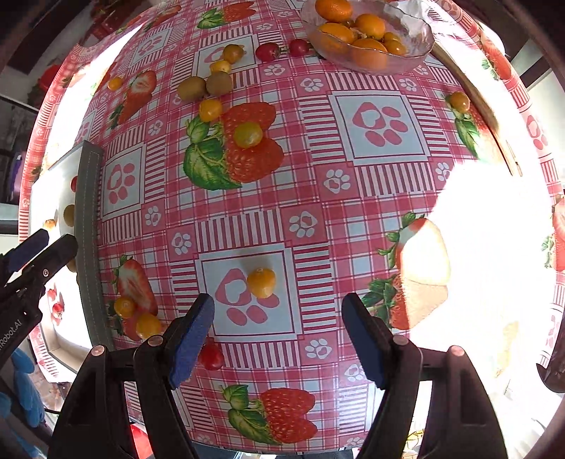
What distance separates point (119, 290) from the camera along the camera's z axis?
0.581ft

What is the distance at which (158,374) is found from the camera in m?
0.054

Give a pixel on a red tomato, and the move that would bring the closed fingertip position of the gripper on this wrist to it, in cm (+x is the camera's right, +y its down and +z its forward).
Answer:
(211, 355), offset (-5.2, 5.2, 1.7)

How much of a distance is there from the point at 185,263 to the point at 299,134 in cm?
13.7

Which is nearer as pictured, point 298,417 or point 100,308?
point 298,417

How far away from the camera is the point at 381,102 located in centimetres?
14.4

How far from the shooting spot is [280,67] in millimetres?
158

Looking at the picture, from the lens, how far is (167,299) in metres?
0.168

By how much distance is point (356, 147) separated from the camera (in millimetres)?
148

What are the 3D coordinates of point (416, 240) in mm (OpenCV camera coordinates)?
(105, 0, 140)

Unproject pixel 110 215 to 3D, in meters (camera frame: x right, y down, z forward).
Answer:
(-0.176, -0.027, 0.179)

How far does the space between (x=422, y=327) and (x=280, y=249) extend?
0.436 ft

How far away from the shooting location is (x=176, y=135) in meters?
0.170

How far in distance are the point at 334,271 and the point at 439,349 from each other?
0.126m

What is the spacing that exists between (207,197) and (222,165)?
0.028 m

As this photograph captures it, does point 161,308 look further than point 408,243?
Yes

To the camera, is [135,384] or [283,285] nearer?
[283,285]

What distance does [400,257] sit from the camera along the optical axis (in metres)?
0.142
